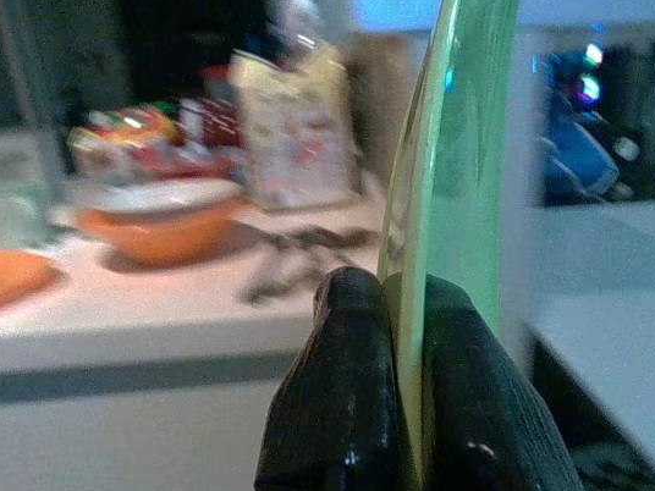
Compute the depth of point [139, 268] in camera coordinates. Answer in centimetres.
Approximately 52.7 cm
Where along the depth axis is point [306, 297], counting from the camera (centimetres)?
Approximately 43.3 cm
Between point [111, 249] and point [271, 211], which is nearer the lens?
Point [111, 249]
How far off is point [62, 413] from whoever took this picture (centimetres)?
Approximately 45.6 cm
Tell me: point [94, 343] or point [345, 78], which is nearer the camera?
Point [94, 343]
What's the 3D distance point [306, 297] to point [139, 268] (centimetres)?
Approximately 20.0 cm
